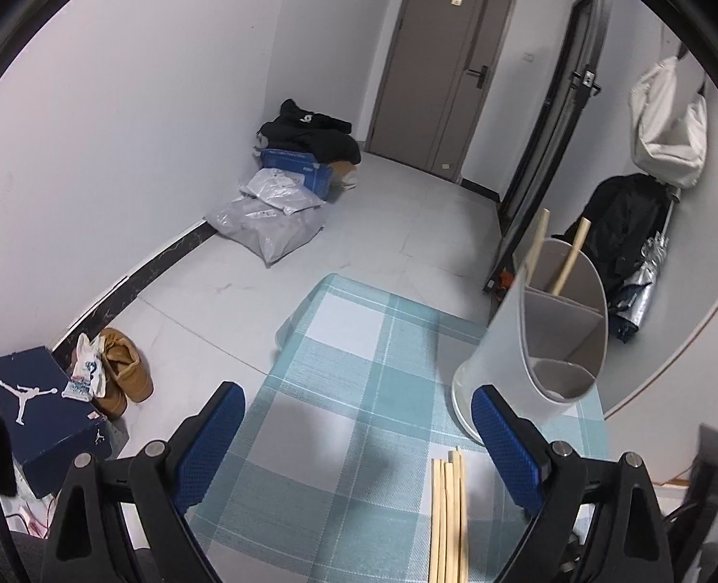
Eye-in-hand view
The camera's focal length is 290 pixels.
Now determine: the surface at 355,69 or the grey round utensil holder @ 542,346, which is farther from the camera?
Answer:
The surface at 355,69 is the more distant one.
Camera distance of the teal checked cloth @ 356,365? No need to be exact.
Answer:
Close to 28 cm.
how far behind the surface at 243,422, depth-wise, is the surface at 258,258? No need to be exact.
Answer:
The surface at 258,258 is farther by 82 cm.
